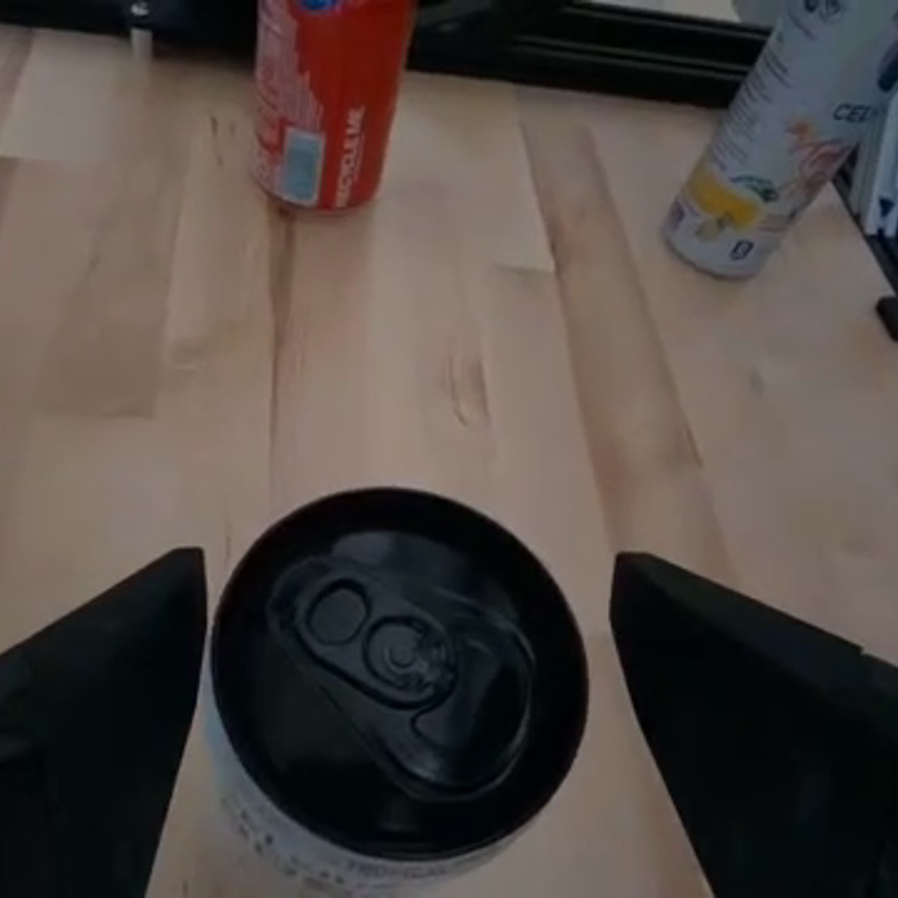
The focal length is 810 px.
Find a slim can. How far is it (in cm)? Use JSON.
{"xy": [846, 46], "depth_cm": 31.9}
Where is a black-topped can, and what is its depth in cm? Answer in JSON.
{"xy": [397, 684], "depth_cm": 11.7}
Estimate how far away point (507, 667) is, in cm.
12.0
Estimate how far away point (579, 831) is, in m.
0.26
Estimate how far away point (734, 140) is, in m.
0.37
